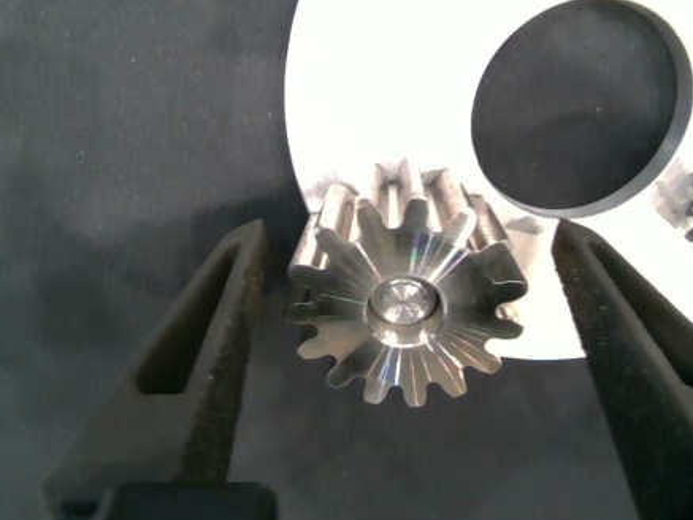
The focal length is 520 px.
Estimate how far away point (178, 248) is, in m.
0.144
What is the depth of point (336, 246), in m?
0.102
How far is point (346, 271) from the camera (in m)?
0.103
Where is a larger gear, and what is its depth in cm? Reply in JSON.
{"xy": [406, 268], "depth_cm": 10.3}
